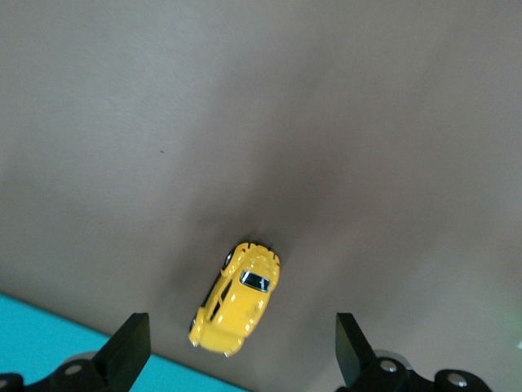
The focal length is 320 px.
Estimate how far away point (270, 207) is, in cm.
26.9
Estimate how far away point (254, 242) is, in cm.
27.6
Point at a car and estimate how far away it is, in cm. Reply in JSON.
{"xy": [236, 297], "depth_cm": 25.4}
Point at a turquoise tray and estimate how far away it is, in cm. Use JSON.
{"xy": [50, 346], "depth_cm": 22.7}
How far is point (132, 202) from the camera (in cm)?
24.9
